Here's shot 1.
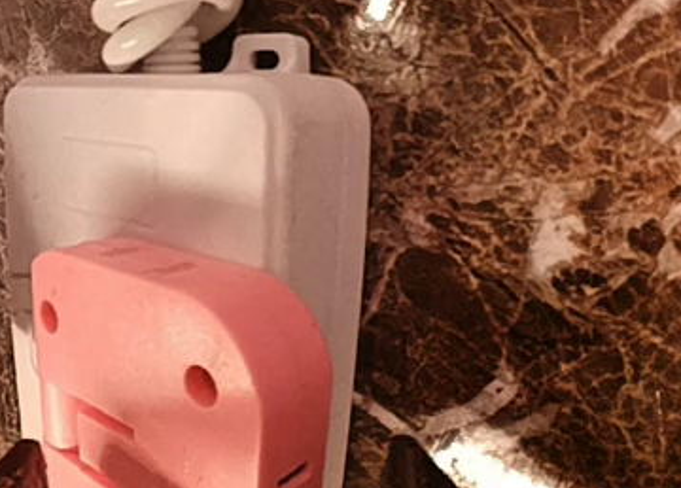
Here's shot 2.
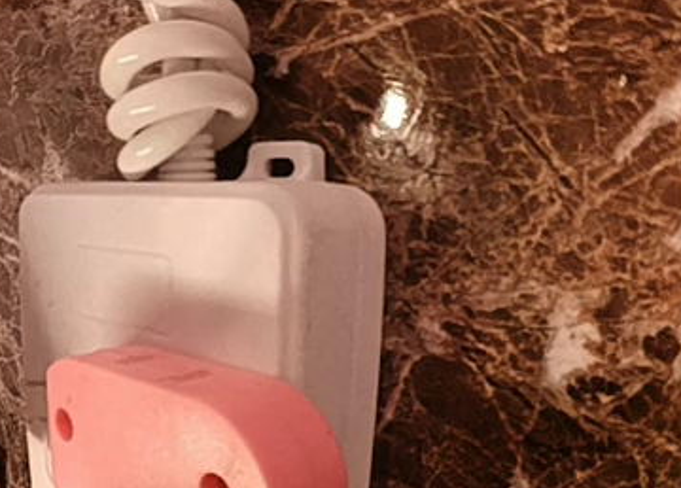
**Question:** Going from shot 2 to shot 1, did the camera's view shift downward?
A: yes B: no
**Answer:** A: yes

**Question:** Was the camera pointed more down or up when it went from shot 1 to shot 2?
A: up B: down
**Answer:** A: up

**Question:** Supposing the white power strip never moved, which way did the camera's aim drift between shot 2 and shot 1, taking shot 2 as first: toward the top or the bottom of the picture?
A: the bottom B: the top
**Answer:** A: the bottom

